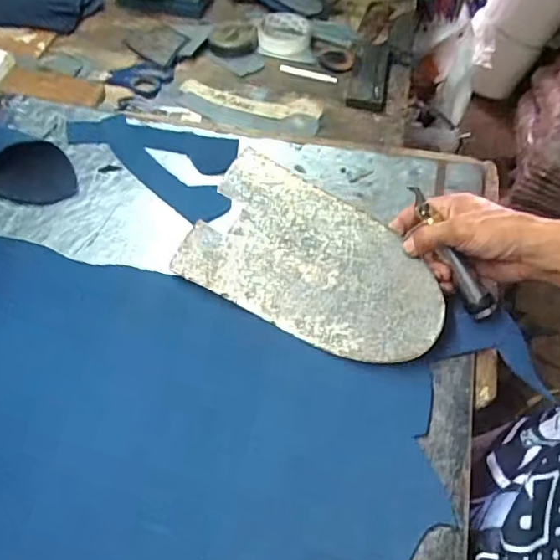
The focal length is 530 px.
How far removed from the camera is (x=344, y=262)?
1.698 feet

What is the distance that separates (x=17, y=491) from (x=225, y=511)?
0.573 ft

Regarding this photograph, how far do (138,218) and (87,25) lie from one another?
463 mm

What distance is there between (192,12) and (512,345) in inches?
30.18

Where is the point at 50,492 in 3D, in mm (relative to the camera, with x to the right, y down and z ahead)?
(-192, 178, 443)

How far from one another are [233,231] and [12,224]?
0.262m

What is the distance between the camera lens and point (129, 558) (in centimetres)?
40.8

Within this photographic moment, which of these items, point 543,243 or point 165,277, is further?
point 165,277

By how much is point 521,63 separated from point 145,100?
1865 mm

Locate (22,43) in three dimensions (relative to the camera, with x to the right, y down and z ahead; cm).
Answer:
(-40.3, -37.0, 82.5)

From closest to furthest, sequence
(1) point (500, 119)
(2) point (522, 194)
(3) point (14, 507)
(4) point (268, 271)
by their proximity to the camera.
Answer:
1. (3) point (14, 507)
2. (4) point (268, 271)
3. (2) point (522, 194)
4. (1) point (500, 119)

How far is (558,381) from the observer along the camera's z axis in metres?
1.563

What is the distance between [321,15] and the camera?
3.095 feet

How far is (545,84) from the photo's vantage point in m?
1.976

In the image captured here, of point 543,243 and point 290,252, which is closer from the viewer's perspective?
point 543,243

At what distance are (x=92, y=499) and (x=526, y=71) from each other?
7.419ft

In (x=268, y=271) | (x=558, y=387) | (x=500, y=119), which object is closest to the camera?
(x=268, y=271)

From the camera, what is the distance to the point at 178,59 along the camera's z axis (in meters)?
0.814

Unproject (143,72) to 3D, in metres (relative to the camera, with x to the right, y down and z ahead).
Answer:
(-0.205, -0.312, 0.795)

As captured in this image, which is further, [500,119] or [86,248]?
[500,119]

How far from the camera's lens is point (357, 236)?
1.711ft

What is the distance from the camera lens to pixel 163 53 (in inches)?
32.00

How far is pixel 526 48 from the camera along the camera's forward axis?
2058 mm
